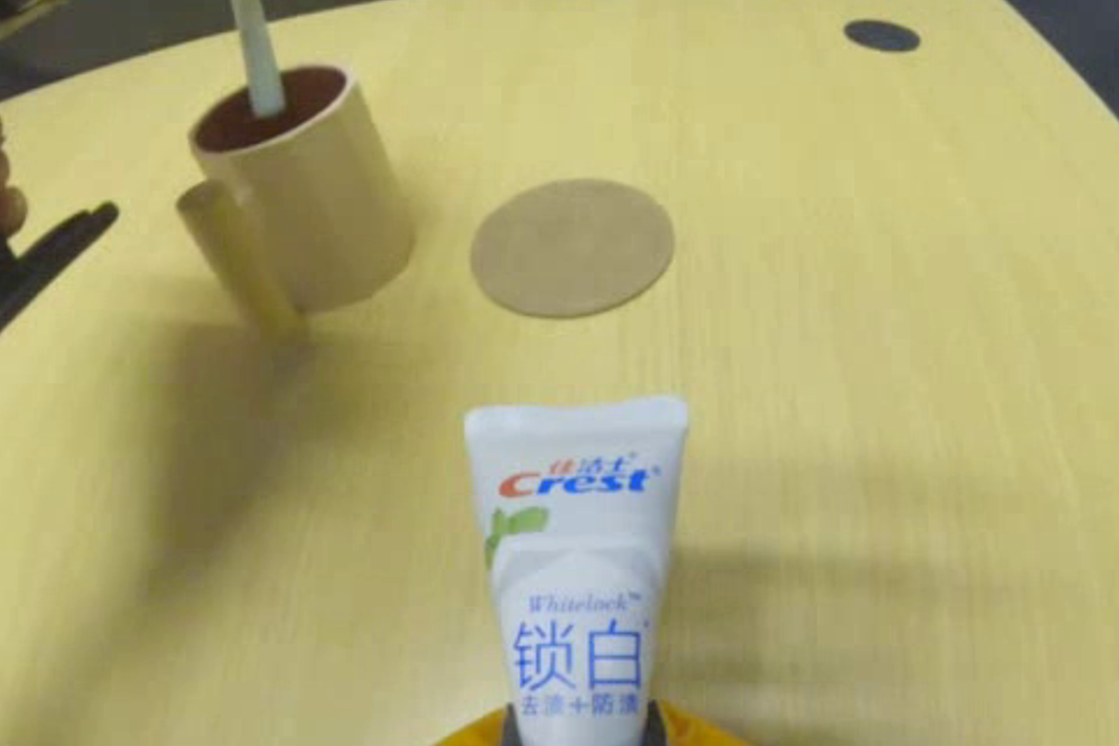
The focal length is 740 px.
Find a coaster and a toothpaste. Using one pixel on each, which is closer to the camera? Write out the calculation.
Coaster: at (572, 247), depth ≈ 33.5 cm
Toothpaste: at (574, 572), depth ≈ 13.6 cm
Compare the depths: 13.6 < 33.5
Closer: toothpaste
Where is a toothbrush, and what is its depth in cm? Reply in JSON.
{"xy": [244, 5], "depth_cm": 23.0}
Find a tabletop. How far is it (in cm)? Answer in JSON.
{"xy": [966, 458], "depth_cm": 25.1}
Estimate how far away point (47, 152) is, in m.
0.484
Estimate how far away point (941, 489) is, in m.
0.244
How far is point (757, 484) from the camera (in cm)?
25.3
